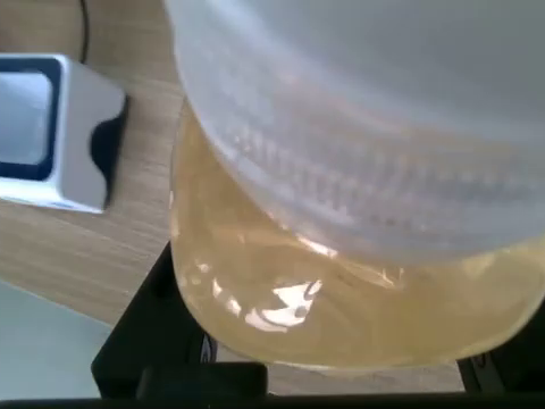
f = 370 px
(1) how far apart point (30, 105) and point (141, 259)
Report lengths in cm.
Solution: 14.8 cm
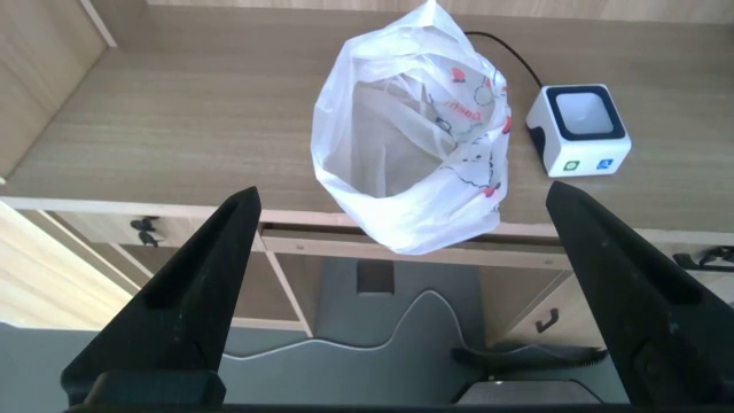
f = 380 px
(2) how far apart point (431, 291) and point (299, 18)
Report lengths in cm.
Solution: 80.8 cm
